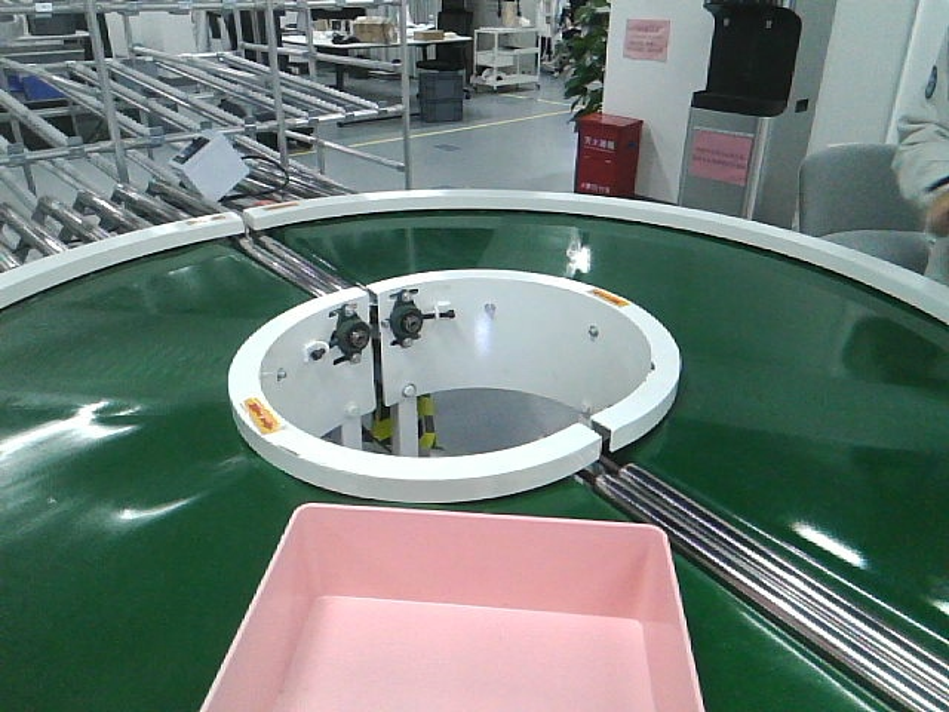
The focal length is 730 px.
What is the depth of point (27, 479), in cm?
84.8
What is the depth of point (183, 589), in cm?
70.1
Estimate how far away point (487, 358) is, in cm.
137.1
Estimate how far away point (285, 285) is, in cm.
136.0
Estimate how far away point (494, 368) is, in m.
1.379
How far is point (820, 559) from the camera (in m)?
0.737
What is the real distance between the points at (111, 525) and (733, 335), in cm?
93.4
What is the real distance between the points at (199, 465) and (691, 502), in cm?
58.3
